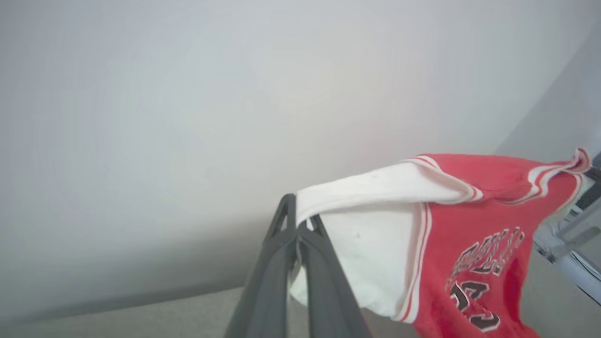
**Question:** I need to know which is nearer the camera, the surface at (443, 96) or the surface at (135, 312).
**Answer:** the surface at (135, 312)

**Question:** Does the camera see the surface at (195, 319) from a shorter distance than the surface at (439, 126)? True or false?
**Answer:** true

**Question:** Camera-to-surface at (469, 124) range (millimeters)?
**Answer:** around 406 mm

**Question:** How far does the surface at (482, 112) lie from the point of view of this shot (millimeters)?
**Answer:** around 403 mm

**Question:** Distance from camera to the surface at (460, 128): does it exceed 800 mm? True or false?
**Answer:** false

